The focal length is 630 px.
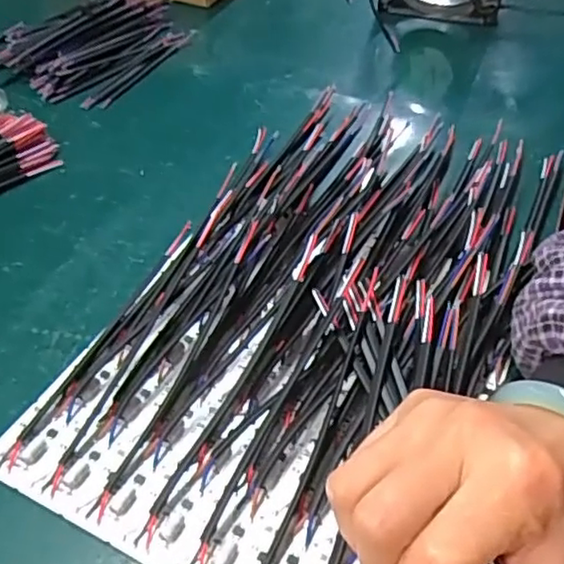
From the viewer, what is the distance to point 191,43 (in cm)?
60.7

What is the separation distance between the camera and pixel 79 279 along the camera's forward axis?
0.379 meters

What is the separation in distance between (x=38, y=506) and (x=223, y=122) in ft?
1.106

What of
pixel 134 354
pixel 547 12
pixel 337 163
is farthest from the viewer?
pixel 547 12

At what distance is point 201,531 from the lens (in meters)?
0.270

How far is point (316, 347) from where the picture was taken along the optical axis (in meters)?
0.327

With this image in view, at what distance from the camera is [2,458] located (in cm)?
29.1

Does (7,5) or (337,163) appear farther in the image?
(7,5)

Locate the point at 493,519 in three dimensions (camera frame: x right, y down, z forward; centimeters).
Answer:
(6.7, 7.6, 20.7)

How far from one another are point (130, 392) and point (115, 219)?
0.148m

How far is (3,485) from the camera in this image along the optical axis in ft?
0.925

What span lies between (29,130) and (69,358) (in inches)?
8.54

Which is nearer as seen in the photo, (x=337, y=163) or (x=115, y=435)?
(x=115, y=435)

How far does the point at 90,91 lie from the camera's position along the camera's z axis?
0.544m

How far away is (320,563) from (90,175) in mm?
319

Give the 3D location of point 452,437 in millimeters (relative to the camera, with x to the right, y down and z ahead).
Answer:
(59, 54, 223)

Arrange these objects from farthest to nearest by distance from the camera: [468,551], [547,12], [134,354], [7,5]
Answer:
[7,5]
[547,12]
[134,354]
[468,551]

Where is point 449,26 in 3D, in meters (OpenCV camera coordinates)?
(0.173, -0.265, 0.658)

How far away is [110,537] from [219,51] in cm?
46.7

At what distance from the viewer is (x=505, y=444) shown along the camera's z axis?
21.4cm

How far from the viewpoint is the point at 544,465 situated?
20.6 cm

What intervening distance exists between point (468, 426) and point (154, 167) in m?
0.320

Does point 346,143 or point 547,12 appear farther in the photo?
point 547,12
